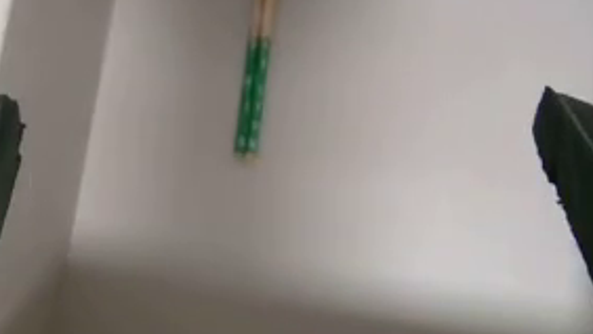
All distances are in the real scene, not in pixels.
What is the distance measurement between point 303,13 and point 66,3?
16.7cm

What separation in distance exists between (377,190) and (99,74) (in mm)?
197

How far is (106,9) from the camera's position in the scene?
1.415ft

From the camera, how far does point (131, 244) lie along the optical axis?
43.5cm

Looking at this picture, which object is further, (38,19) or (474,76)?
(474,76)

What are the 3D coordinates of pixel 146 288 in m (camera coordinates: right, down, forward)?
(-0.096, 0.077, 0.433)

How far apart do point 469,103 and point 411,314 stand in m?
0.143

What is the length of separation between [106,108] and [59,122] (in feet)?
0.207

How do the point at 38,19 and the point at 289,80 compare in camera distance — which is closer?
the point at 38,19

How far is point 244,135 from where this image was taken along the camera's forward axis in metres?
0.450

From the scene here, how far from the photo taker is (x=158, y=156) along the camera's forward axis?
445 millimetres

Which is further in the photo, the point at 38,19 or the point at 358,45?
the point at 358,45

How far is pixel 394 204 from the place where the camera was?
457 millimetres

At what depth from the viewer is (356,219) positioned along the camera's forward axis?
45.4 cm

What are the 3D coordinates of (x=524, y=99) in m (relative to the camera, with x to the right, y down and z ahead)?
(0.150, -0.045, 0.469)

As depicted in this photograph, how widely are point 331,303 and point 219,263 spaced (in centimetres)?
7.4

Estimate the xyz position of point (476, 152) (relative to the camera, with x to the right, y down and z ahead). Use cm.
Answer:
(11.7, -1.0, 46.5)

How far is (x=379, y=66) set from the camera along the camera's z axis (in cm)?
46.9

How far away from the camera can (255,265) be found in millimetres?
443

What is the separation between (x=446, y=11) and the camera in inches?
18.70

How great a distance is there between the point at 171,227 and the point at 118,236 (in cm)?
3.4
